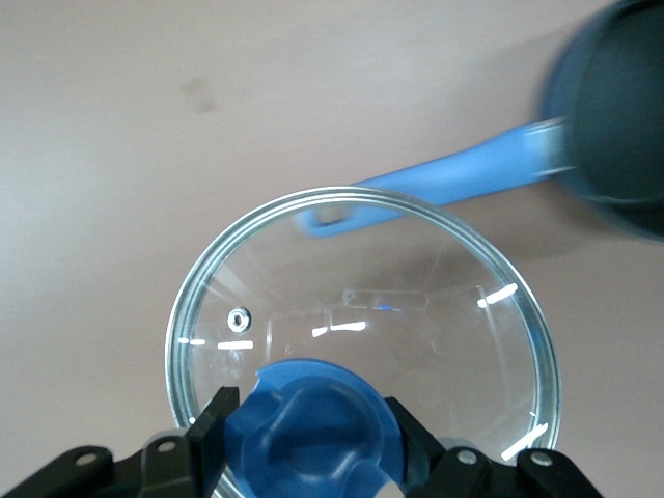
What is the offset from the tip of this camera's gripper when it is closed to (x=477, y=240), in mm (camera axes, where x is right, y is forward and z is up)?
(76, 20, 68)

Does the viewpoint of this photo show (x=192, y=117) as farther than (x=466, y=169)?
Yes

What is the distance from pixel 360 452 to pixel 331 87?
0.967ft

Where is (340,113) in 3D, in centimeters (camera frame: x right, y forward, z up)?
(0.5, 34.4, 12.0)

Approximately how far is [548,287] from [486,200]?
0.320ft

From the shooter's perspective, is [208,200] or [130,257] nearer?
[208,200]

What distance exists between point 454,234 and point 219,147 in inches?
10.31

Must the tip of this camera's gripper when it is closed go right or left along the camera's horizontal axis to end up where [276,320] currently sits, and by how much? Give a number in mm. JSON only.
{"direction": "left", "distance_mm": 44}

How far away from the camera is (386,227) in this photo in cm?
35.5

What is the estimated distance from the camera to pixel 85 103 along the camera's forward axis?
38.3 centimetres

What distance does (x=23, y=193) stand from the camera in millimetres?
426

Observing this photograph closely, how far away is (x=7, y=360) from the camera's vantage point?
506 mm

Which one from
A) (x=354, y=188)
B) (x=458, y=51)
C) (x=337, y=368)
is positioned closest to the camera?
(x=337, y=368)

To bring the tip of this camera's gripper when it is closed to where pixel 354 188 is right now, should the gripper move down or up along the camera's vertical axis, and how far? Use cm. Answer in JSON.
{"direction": "up", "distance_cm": 9.3}

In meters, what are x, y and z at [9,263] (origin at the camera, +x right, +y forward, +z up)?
(-0.374, 0.458, -0.011)

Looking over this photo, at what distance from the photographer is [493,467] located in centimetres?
10.2

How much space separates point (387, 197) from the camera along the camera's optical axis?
187 millimetres

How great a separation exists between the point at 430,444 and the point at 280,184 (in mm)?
295

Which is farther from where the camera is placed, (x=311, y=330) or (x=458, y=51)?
(x=311, y=330)

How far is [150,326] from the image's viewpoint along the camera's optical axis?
44.8cm

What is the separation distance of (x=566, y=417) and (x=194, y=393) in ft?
1.191

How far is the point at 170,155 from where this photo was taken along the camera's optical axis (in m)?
0.383

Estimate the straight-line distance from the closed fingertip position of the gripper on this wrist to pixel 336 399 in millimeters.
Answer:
39

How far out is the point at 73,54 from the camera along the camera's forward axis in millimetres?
371

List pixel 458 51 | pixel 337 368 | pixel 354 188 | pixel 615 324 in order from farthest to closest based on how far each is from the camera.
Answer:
pixel 615 324, pixel 458 51, pixel 354 188, pixel 337 368

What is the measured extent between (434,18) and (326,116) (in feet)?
0.370

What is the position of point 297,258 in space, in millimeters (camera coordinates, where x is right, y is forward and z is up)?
(-35, 371, -5)
